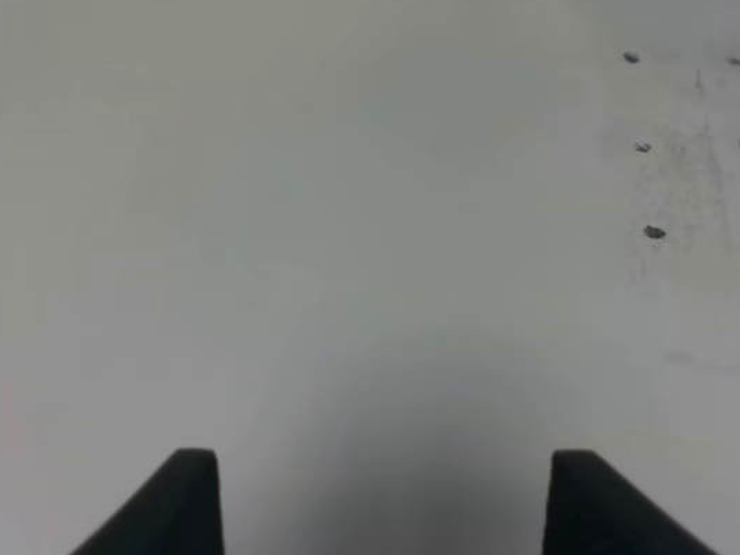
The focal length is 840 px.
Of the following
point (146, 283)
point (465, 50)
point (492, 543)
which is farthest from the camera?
point (465, 50)

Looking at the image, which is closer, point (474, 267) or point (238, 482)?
point (238, 482)

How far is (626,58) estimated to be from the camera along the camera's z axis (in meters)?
0.537

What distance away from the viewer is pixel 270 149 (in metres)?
0.481

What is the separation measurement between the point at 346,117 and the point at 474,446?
0.711 ft

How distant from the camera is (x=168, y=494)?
4.05 inches

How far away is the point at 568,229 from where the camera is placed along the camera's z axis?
456mm

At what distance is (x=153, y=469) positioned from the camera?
367 mm

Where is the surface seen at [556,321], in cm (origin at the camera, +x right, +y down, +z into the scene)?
(9.3, 2.2, 42.1)

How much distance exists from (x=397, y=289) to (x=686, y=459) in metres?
0.156

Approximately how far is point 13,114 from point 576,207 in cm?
32.4

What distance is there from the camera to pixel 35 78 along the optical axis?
19.90 inches

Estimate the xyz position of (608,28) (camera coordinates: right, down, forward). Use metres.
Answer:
(0.155, -0.162, 0.553)

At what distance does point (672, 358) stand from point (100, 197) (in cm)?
30.6

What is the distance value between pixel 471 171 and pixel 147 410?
22.0 cm

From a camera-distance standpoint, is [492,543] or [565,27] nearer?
[492,543]

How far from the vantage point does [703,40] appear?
0.549m

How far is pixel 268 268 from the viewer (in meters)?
0.432

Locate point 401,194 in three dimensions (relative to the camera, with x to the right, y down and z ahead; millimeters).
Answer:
(18, -46, 465)

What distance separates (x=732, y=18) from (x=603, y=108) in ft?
0.432

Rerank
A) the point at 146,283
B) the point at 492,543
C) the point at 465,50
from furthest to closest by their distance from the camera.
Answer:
1. the point at 465,50
2. the point at 146,283
3. the point at 492,543

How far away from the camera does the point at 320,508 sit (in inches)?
14.20

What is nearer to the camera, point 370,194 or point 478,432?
point 478,432
